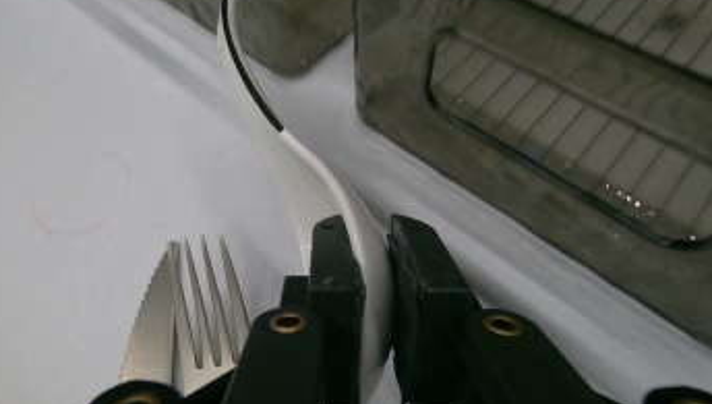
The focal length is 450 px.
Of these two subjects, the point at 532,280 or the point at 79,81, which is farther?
the point at 79,81

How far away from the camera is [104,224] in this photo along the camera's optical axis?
0.162 metres

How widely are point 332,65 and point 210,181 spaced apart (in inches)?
2.93

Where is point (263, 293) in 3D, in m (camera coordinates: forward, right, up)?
(0.146, -0.031, -0.030)

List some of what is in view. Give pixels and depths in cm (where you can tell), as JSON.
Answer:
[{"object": "serrated knife", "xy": [150, 328], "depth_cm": 14.1}, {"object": "fork", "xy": [201, 378]}]

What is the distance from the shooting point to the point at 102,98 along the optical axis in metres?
0.194

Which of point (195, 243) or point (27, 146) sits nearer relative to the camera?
point (195, 243)

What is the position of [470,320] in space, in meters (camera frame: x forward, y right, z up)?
(0.071, 0.018, -0.019)

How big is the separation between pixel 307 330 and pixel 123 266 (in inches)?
4.52

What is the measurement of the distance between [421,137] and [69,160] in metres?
0.142

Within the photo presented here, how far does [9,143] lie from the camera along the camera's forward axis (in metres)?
0.184

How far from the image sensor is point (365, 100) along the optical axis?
0.170m

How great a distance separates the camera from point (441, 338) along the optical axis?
7.4cm

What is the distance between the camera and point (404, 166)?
0.559ft

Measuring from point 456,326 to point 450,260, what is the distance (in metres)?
0.014

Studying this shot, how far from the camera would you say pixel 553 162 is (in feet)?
0.557

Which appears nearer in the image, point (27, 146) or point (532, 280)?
point (532, 280)

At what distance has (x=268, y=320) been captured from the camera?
0.069 metres
